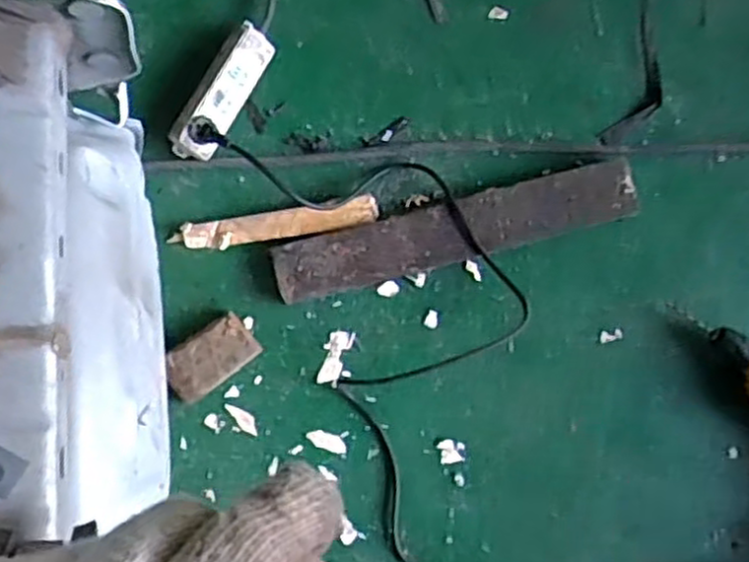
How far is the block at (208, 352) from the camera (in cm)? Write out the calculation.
Endpoints: (170, 387), (248, 329)
Real span ≈ 11.8 cm
Span in pixels = √((248 − 170)² + (387 − 329)²) = 97 px
Focal length ≈ 760 px
Depth = focal length × real span / span in pixels = 760 × 11.8 / 97 = 92.5 cm
